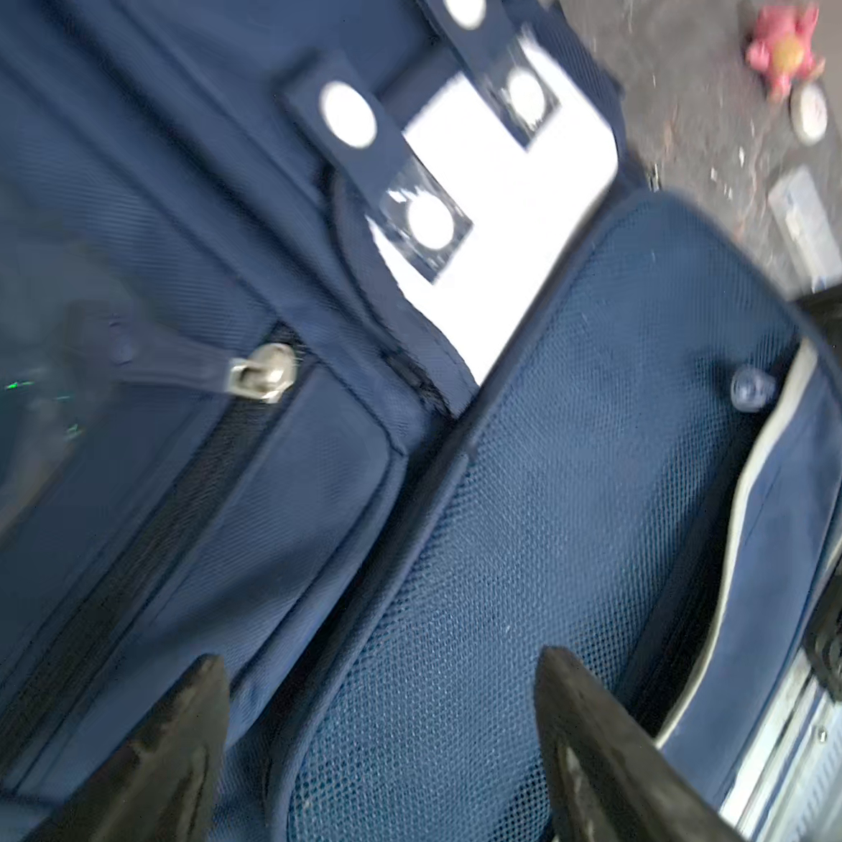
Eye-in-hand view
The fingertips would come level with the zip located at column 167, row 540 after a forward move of 1.0 inches.
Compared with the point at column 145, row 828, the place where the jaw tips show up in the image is higher.
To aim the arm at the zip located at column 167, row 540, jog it 1.9 inches to the left and 0.5 inches up.
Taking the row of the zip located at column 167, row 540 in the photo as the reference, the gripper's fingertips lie below it.
